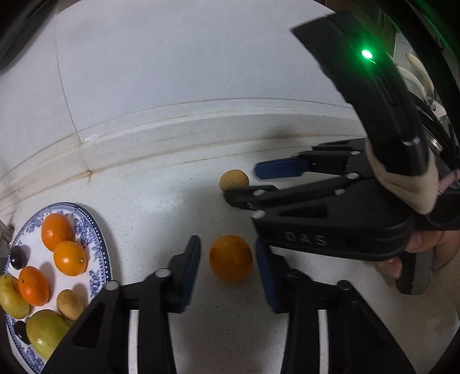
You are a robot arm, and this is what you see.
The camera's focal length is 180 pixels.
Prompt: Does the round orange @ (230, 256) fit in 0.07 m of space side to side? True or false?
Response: true

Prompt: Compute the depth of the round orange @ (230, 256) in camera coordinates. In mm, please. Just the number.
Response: 109

